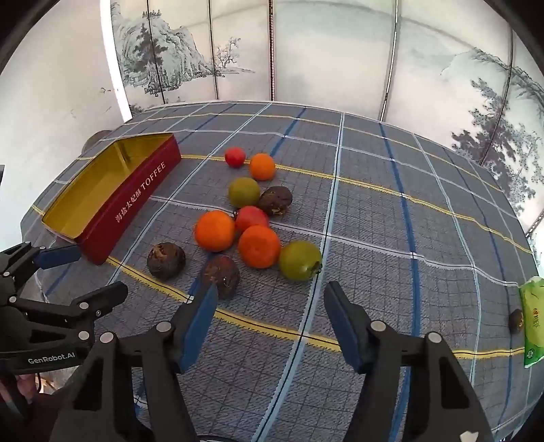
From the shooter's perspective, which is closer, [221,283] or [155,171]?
[221,283]

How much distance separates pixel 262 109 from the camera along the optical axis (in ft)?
1.604

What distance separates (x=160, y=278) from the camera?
183 millimetres

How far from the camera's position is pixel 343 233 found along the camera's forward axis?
21.8 cm

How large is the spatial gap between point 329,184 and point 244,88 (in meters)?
0.955

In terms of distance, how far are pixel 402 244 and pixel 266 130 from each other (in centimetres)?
33.0

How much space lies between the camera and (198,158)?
0.327m

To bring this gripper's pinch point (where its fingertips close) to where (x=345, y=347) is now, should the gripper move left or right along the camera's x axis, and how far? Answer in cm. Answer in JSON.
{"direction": "right", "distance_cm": 3.0}

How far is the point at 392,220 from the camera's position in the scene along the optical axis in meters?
0.228

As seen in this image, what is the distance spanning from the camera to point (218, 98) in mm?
1105

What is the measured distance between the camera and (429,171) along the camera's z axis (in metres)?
0.310

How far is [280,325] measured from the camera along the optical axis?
15.7cm

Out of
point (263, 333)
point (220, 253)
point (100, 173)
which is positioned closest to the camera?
point (263, 333)

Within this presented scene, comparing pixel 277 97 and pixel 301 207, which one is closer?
pixel 301 207

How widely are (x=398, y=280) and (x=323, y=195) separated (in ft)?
0.453

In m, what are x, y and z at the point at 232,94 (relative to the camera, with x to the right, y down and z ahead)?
(-0.214, -0.774, 0.987)

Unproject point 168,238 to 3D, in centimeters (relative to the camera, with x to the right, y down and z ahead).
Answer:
(-11.5, 0.9, 21.7)

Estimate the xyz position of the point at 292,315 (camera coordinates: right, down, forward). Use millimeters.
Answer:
(18, 70, 162)

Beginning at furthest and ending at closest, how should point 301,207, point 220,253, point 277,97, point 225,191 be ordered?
1. point 277,97
2. point 225,191
3. point 301,207
4. point 220,253

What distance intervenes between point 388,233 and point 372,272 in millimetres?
62

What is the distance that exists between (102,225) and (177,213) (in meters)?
0.100

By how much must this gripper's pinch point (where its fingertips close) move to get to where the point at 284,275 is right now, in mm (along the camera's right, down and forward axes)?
(12, 4, 58)

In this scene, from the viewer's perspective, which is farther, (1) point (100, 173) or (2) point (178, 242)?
(1) point (100, 173)

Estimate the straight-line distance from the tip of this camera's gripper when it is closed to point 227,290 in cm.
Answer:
5.0

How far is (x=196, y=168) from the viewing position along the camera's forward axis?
0.307 m

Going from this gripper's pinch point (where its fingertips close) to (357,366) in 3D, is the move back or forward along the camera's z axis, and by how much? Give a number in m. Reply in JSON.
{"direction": "back", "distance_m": 0.070}

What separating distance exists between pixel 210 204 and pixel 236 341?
16.4 centimetres
